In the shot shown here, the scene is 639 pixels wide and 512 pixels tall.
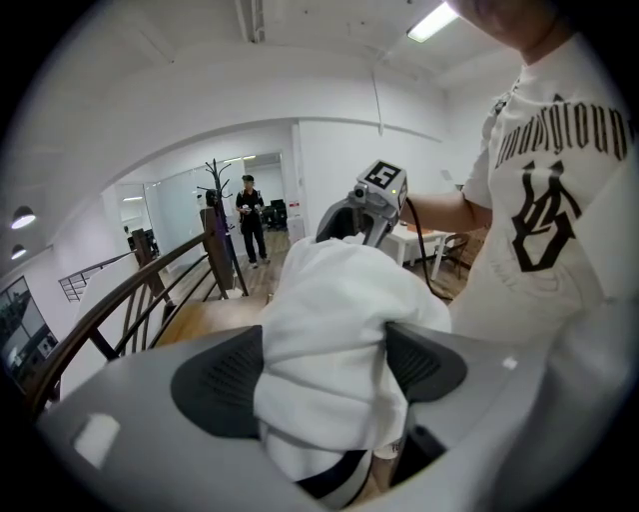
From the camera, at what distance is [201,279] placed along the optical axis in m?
1.37

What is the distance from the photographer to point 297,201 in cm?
290.9

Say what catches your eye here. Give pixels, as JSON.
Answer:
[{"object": "garment", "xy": [329, 329]}]

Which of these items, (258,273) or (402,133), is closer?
(402,133)

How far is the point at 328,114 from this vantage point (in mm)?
1387

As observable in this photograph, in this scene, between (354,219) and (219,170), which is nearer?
(354,219)

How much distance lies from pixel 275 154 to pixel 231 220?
77.11 inches

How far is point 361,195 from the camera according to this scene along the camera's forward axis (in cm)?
27.6

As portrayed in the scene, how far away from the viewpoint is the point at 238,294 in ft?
6.25

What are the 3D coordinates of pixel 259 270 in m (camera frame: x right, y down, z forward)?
(-1.261, 0.347, 2.872)

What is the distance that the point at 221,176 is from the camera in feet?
9.60

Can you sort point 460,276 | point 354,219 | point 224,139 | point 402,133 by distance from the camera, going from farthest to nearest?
point 224,139
point 460,276
point 402,133
point 354,219

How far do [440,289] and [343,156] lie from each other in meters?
2.23

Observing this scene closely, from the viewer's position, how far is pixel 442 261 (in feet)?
7.95

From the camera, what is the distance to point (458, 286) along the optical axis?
1762 mm

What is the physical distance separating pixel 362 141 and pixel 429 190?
141.8cm

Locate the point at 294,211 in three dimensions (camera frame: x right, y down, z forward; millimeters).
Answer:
(-560, -834, 2919)

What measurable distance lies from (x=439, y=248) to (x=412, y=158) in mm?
1379
